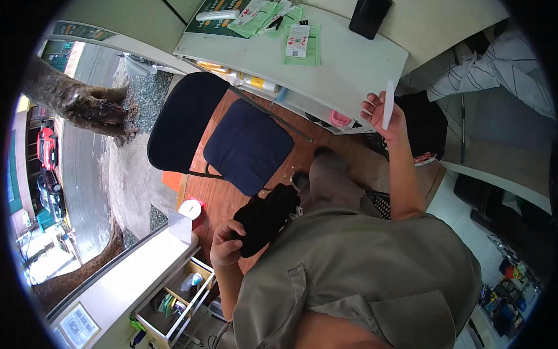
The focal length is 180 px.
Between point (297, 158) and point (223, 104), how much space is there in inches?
25.97

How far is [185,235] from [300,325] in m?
1.34

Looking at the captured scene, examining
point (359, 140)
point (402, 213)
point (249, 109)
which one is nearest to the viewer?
point (402, 213)

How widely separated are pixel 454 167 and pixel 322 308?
66.56 inches

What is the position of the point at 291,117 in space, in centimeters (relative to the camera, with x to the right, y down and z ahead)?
(8.1, -37.7, 115.4)

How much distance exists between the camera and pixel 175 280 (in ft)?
3.82

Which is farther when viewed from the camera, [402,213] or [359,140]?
[359,140]

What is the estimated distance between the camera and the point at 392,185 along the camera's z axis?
34.2 cm

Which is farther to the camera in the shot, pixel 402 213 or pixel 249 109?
pixel 249 109

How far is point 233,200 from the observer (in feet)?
4.42

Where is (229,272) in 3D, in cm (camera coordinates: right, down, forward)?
(-10.7, 20.5, 33.3)

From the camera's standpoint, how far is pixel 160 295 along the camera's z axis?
0.88 m

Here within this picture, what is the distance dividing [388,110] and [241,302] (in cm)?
43.8

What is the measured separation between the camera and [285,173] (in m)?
1.22

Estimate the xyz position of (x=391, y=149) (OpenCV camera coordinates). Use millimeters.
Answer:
(251, -59, 350)

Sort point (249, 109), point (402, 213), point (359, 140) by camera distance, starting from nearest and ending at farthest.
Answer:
point (402, 213), point (249, 109), point (359, 140)

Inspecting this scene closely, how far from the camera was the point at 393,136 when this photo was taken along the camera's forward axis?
0.34 meters

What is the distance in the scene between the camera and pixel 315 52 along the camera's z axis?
41.4 cm

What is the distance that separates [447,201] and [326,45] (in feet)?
5.39

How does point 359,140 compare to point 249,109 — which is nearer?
point 249,109

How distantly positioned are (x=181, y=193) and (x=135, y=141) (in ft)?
3.91

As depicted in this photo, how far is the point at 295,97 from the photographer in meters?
0.77

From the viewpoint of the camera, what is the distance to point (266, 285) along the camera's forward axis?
234mm
